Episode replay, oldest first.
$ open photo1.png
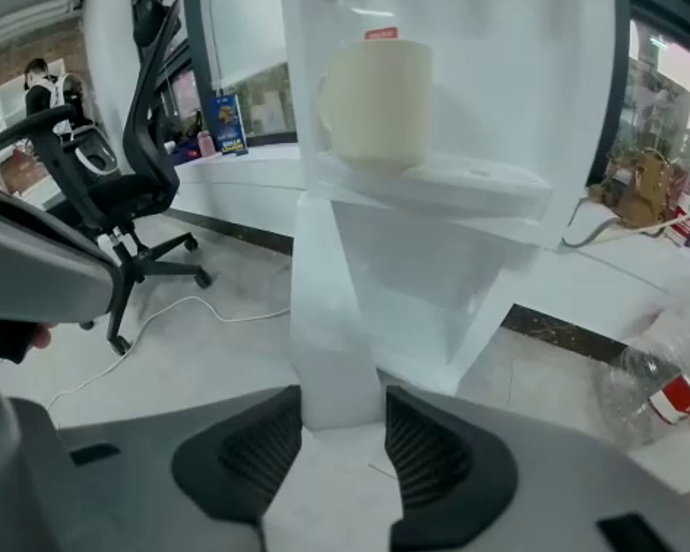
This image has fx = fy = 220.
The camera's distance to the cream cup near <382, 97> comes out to 123mm.
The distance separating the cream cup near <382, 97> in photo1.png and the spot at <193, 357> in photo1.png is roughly 733mm.
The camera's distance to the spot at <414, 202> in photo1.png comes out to 207mm.
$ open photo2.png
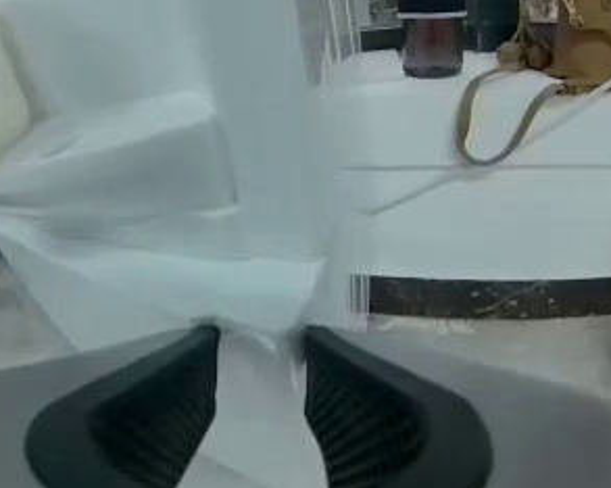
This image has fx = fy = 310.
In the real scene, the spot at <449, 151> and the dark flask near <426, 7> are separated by 180mm, point to point.
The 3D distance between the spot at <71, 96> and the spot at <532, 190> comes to 488mm.
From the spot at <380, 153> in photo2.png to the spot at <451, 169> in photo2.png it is 92mm.
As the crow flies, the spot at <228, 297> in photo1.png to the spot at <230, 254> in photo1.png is 295mm.
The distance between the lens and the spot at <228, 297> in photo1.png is 732mm.
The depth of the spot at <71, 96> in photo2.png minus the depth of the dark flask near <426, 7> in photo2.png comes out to -192mm.
